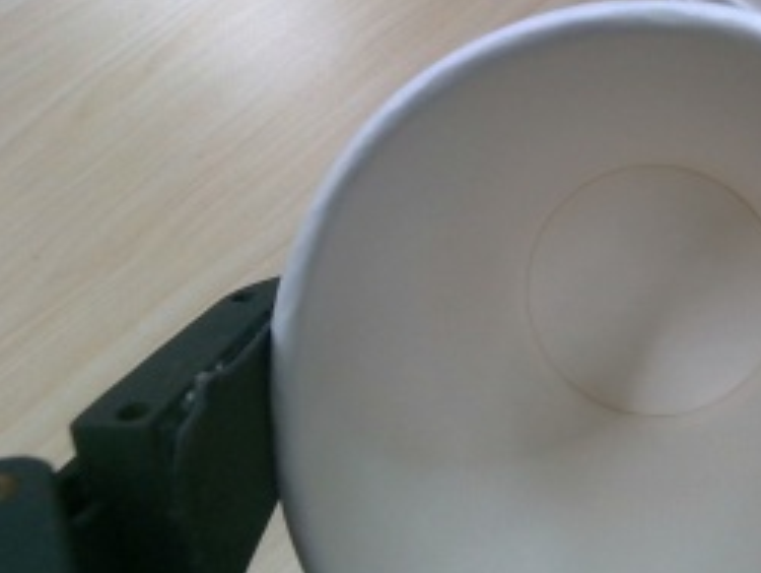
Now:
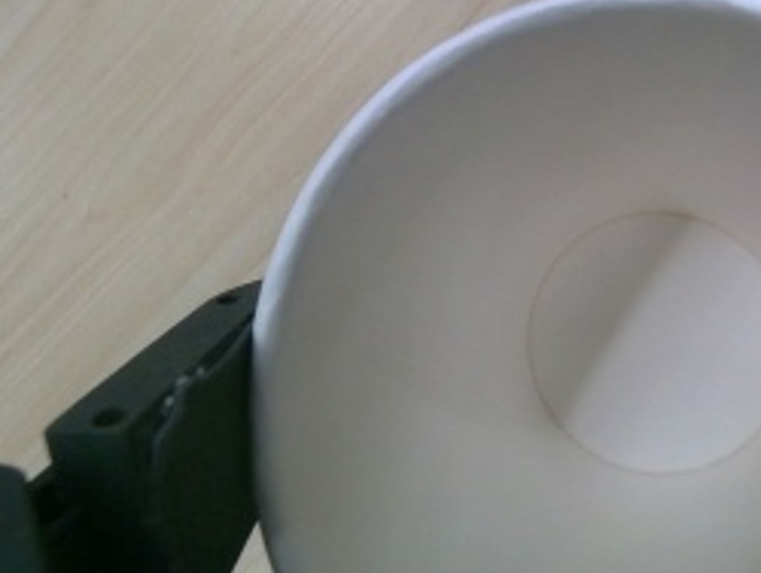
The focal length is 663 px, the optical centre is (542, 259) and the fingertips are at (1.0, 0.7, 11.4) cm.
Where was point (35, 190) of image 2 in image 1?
[9, 252]
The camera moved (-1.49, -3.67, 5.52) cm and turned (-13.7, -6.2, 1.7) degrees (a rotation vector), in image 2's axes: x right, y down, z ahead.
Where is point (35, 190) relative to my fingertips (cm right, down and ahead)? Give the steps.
Match in image 1: (9, 252)
Lens distortion: small
With the camera's turn undone = (9, 252) rotated by (13.7, 6.2, -1.7) degrees = (103, 111)
Disparity in y = 111 - 190 = -79 px
Pixels from centre = 111 - 259 = -148 px
Depth = (focal length * move down - pixels from centre * move ahead) / disparity = (663 * (-3.67) - (-148) * 5.52) / (-79) = (-2433.21 - (-816.96)) / (-79) = -1616.25 / (-79) = 20.5 cm
Right of the camera ≈ -15.9 cm
Down from the camera ≈ -2.2 cm
Offset = (right, down, depth) - fingertips = (-15.9, -2.2, 20.5) - (1.0, 0.7, 11.4) = (-16.9, -2.9, 9.1) cm
Between the fingers? no
